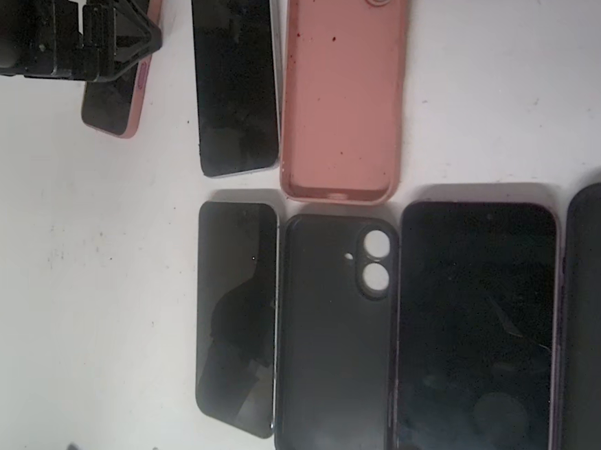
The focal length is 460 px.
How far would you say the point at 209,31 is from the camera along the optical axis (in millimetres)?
333

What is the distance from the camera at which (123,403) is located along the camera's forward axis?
39.0 cm

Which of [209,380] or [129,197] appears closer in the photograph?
[209,380]

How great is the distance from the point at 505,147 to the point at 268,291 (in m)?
0.156

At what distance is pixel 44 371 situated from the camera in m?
0.453

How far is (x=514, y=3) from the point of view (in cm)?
24.6

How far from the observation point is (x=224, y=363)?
325 millimetres

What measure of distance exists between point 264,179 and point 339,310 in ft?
0.316

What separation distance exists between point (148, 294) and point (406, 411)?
0.218m

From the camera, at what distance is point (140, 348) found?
0.379m

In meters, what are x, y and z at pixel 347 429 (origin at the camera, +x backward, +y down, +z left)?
(-0.283, 0.112, -0.025)

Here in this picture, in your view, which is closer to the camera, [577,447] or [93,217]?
[577,447]

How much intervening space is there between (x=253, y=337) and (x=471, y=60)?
0.201m

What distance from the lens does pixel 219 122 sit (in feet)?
1.082

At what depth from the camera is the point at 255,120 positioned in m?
0.314

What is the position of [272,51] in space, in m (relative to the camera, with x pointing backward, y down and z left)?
(-0.306, -0.108, 0.021)

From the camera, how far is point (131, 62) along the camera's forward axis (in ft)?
1.076

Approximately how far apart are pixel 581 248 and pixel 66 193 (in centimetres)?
41.5

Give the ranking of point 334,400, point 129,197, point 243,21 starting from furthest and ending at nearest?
1. point 129,197
2. point 243,21
3. point 334,400

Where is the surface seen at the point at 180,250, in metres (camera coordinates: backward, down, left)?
(-0.357, 0.019, 0.097)

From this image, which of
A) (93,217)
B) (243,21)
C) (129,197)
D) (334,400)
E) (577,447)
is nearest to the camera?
(577,447)

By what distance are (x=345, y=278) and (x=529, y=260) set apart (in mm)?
94

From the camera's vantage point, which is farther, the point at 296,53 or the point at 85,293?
the point at 85,293
